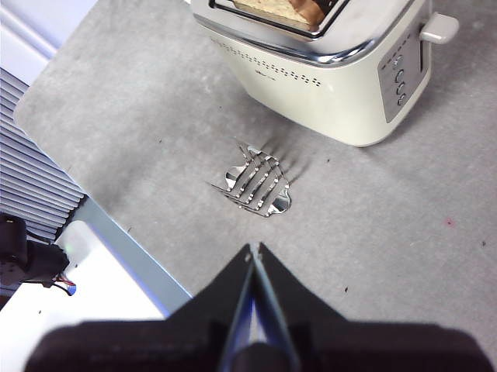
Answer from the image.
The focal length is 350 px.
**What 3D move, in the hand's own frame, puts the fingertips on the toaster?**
Right by 8.1 centimetres, up by 5.0 centimetres, forward by 22.3 centimetres

